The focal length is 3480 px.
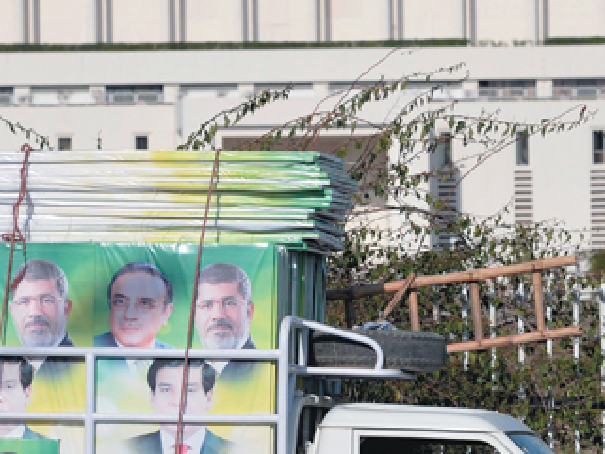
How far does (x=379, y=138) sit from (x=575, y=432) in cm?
267

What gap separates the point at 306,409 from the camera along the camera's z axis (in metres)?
16.5

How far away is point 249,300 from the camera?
626 inches

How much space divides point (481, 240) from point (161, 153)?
6770 millimetres

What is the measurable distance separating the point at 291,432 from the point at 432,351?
4.51ft

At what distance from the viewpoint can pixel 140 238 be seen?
16482 millimetres

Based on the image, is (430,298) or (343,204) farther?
(430,298)

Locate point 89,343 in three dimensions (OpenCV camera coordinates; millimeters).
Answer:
(-979, 538, 15985)

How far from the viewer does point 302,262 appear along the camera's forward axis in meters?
17.3

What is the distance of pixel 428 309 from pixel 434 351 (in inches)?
197

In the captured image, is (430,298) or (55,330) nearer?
(55,330)

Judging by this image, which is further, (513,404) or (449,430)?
(513,404)

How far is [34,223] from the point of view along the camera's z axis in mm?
16598

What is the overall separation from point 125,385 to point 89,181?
4.09 ft

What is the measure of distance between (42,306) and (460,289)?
21.0 ft

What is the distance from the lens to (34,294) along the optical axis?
16.1m

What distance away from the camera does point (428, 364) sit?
55.5 ft

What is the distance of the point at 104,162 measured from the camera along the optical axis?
16.7m

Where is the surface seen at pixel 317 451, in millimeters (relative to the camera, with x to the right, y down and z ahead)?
(70, 1036, 16098)

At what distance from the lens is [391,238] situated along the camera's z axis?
81.8ft

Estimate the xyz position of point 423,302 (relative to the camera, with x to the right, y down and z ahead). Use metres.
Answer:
(0.76, 0.48, 22.11)
